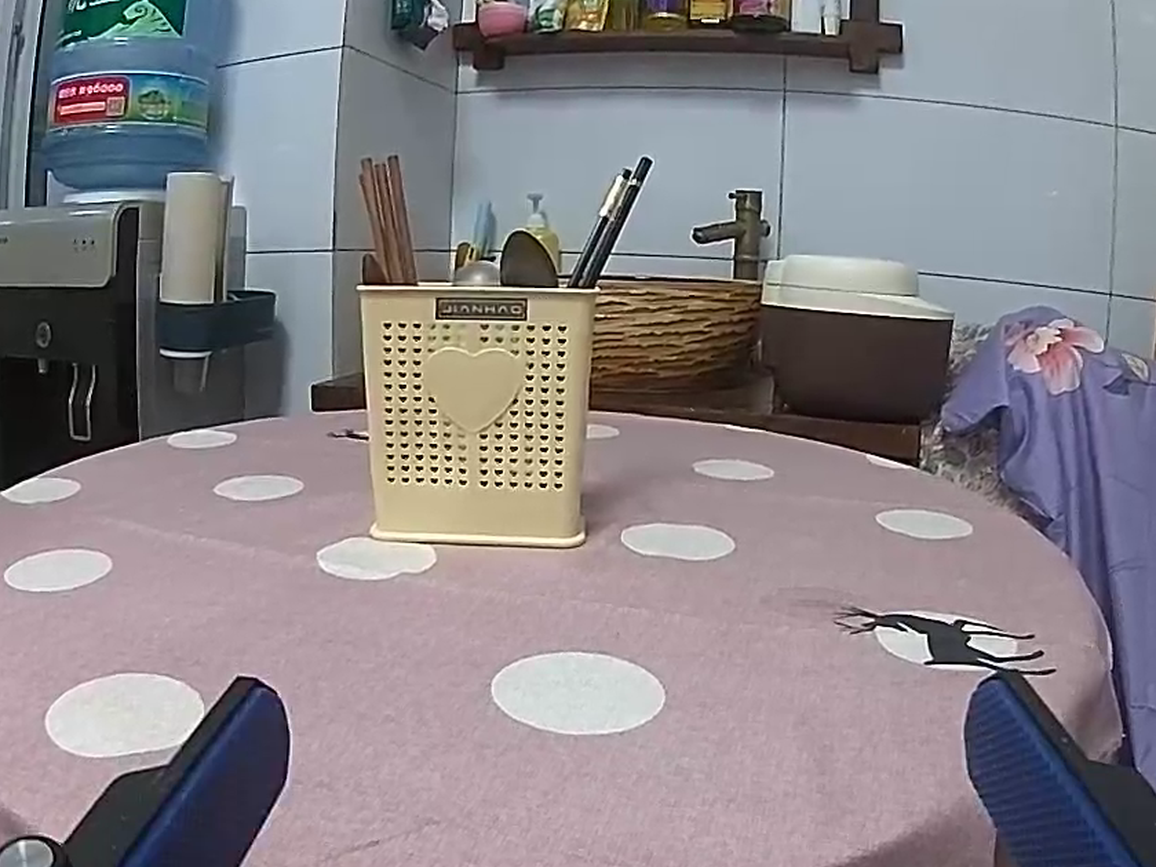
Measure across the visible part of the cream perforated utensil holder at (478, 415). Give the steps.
Actual size ≈ 12.9 cm
Opposite edges: (370, 412), (586, 418)
Size in the image = √((586 - 370)² + (418 - 412)²) = 216 px
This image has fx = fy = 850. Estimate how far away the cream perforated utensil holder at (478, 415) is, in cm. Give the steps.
Distance from the camera = focal length · actual size / size in the image = 850 · 12.9 / 216 = 50.8 cm
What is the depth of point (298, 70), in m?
1.082
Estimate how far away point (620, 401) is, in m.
1.021
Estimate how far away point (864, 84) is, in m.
1.298
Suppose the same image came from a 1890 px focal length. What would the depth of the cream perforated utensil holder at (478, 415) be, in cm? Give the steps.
Distance from the camera = focal length · actual size / size in the image = 1890 · 12.9 / 216 = 112.9 cm
